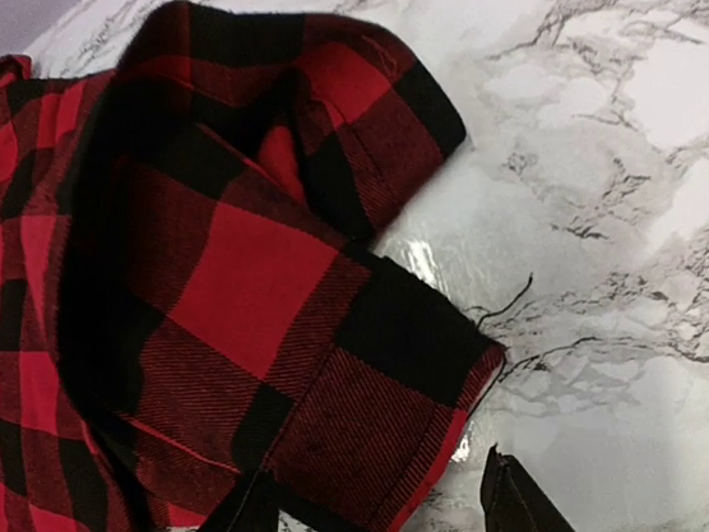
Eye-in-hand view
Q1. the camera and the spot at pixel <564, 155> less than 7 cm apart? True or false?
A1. False

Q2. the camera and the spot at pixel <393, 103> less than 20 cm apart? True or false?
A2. True

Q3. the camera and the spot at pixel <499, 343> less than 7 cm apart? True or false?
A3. False

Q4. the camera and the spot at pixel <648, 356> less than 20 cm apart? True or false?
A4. True

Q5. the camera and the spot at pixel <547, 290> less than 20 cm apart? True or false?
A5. True

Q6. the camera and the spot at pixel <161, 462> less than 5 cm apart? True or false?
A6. False

